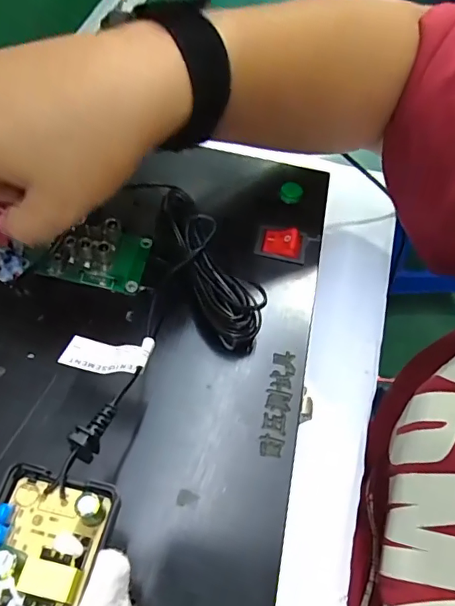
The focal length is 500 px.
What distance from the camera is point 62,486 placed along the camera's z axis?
0.558ft

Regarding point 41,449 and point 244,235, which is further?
point 244,235

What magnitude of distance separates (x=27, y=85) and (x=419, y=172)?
0.206m

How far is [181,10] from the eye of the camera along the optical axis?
0.693 feet

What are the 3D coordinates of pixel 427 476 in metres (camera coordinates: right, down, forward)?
(0.105, 0.093, 0.254)

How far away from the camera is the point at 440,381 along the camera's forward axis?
0.273m

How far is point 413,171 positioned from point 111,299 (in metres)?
0.187

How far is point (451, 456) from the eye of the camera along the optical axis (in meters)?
0.243

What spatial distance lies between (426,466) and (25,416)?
20.7 cm

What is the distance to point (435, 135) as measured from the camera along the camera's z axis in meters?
0.272

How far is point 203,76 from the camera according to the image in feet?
0.728

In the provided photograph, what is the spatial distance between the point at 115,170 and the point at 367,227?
245 mm

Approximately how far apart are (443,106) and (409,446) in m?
0.180

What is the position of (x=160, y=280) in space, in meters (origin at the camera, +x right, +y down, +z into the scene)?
(-0.039, -0.011, 0.297)

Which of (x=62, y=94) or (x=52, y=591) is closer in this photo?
(x=52, y=591)

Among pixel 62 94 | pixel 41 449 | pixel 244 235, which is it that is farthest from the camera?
pixel 244 235

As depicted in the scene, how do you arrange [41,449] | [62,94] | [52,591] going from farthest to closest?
[41,449], [62,94], [52,591]

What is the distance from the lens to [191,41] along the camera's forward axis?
21.6 centimetres

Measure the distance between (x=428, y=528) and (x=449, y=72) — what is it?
0.231 m

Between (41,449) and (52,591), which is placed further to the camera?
(41,449)

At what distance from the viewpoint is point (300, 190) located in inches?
12.96

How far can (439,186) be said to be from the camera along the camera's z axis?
28.5cm

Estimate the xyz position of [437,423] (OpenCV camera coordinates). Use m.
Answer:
(0.112, 0.066, 0.259)
